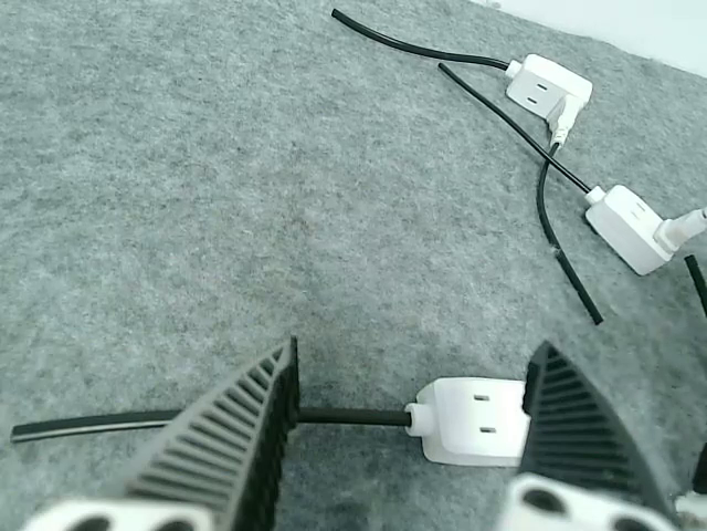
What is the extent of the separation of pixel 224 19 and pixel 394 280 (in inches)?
7.50

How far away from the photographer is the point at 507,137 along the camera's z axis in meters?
0.322

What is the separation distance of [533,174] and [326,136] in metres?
0.133

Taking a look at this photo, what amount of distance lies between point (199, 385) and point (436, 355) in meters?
0.098

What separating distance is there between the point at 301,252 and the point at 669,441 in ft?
0.628

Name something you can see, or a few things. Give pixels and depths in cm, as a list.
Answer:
- white outlet socket [470,420]: 18.1 cm

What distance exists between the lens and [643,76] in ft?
1.442

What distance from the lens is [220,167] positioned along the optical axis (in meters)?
0.232

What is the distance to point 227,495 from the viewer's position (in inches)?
3.00

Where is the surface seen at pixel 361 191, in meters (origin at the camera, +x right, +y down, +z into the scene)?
(0.005, -0.038, 0.253)

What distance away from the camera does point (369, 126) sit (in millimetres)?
284

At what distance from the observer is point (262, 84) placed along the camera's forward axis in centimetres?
27.4

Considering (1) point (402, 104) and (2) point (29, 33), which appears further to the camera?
(1) point (402, 104)

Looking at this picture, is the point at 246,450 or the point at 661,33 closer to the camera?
the point at 246,450

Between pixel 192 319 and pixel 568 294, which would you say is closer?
pixel 192 319

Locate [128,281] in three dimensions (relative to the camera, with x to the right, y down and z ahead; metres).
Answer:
(-0.084, 0.005, 0.188)

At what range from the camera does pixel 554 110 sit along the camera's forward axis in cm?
33.6

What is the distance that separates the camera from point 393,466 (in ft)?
0.599
